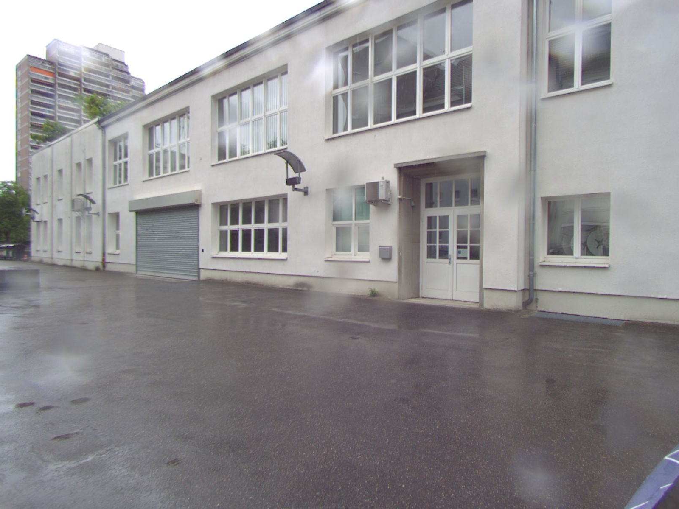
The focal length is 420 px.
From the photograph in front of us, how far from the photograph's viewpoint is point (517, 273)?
9.27m

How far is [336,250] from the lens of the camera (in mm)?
13308

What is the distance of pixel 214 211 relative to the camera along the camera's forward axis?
17.5 m

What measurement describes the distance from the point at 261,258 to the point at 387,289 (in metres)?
5.55

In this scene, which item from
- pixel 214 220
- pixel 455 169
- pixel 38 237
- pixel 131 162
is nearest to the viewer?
pixel 455 169

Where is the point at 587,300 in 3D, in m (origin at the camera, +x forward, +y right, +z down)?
(8.91, 5.24, 0.93)

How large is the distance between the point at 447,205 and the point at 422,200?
205cm

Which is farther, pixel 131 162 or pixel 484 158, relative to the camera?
pixel 131 162

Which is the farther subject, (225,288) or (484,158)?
(225,288)

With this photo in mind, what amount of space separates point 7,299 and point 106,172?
46.4 ft

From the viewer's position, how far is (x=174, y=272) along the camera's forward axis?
19587 mm

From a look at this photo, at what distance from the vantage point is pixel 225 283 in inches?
611

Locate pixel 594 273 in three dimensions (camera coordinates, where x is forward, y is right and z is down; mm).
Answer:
(8765, 5316, 378)

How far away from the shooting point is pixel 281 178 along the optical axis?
1443cm

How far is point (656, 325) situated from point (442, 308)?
3.94m

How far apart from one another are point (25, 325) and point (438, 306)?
8533 millimetres

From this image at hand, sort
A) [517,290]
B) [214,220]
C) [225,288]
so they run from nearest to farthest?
[517,290], [225,288], [214,220]

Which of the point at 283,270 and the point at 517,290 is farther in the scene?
the point at 283,270

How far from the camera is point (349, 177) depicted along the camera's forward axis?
12362mm

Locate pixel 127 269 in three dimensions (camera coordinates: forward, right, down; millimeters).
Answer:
(23157, -11655, 818)

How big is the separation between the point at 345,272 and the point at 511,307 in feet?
16.0

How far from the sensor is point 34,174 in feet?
114

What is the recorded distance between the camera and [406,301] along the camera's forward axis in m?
10.8
